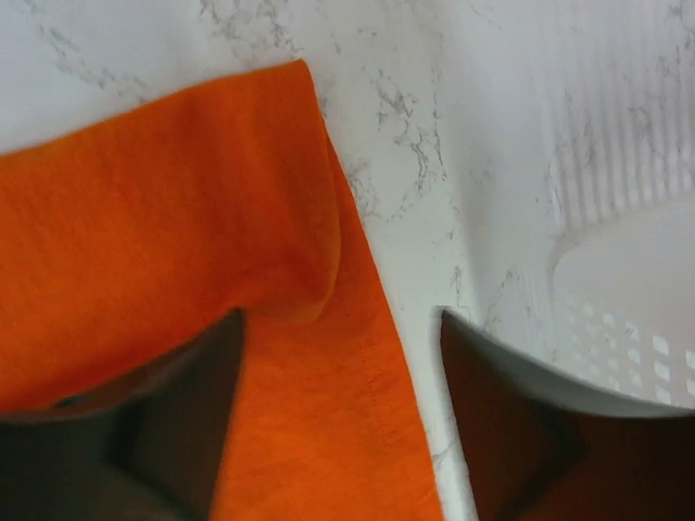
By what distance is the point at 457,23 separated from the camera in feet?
0.633

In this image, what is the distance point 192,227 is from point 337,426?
0.372 ft

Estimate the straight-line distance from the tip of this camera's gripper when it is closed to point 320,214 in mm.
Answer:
52

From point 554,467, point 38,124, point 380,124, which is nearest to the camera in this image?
point 554,467

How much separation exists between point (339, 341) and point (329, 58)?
0.124 meters

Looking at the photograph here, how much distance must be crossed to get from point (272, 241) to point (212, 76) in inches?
2.71

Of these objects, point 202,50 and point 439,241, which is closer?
point 202,50

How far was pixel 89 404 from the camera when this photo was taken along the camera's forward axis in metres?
0.072

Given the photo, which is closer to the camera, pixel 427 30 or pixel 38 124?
pixel 38 124

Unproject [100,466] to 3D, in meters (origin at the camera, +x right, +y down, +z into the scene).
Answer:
(-0.037, 0.031, 0.063)

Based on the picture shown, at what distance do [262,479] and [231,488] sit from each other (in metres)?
0.014

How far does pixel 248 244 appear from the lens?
0.175 metres

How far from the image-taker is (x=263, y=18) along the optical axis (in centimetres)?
16.8

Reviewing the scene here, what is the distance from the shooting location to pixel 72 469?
0.057 m

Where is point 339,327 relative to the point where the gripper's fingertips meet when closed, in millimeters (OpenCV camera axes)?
(-1, 9, 46)

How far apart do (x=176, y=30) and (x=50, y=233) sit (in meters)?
0.089

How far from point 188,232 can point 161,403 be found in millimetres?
98

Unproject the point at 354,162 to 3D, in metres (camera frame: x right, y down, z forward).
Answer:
(0.004, -0.044, 0.188)

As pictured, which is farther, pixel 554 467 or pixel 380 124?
pixel 380 124

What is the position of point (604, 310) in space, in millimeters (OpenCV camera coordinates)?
(112, 21, 182)

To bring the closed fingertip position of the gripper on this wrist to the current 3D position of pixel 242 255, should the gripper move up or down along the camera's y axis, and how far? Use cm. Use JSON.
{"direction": "up", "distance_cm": 2.3}

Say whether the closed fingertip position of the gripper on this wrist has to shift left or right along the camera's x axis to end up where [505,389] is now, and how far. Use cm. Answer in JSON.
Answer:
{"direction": "right", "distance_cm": 3.6}

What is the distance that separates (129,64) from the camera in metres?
0.157

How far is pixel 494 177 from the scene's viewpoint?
210mm

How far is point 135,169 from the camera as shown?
15.9 centimetres

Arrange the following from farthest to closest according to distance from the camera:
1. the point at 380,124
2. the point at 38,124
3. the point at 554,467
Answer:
the point at 380,124 > the point at 38,124 > the point at 554,467

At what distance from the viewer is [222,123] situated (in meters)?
0.164
